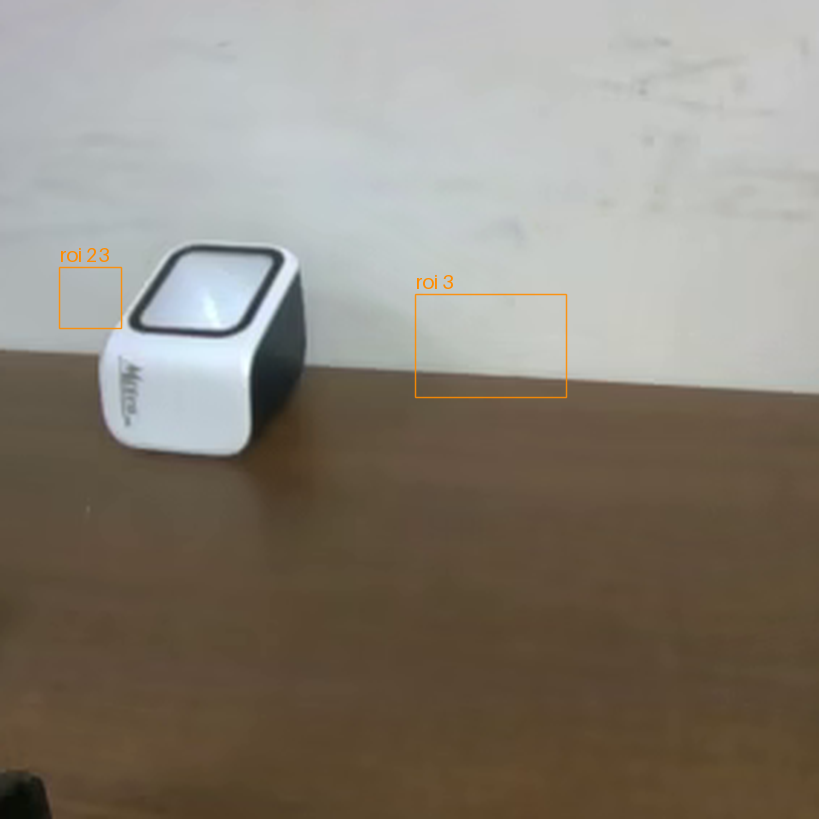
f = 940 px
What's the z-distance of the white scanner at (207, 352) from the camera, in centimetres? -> 51.4 centimeters.
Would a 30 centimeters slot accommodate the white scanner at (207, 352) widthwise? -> Yes.
